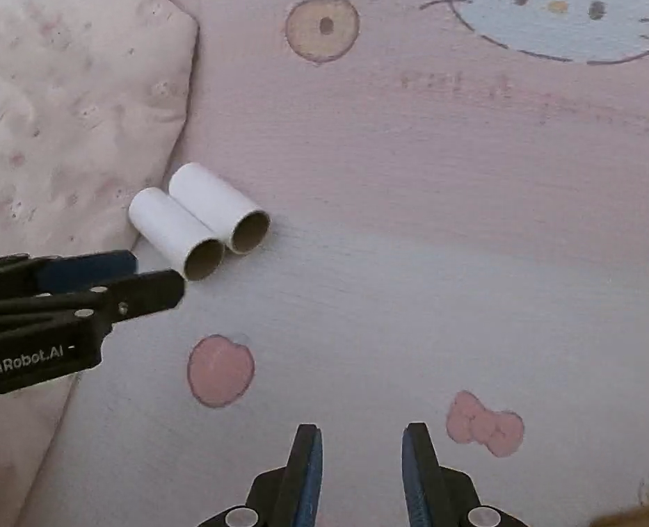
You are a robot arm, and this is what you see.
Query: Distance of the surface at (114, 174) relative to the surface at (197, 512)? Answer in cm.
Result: My estimate is 26.8 cm.
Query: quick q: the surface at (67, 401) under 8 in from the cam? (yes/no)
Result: no
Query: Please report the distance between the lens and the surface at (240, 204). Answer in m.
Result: Roughly 0.300 m.
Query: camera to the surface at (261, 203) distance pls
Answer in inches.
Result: About 13.1 in from the camera.
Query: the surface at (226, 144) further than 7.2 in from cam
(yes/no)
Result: yes
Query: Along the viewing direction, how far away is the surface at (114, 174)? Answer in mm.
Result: 325 mm, roughly.
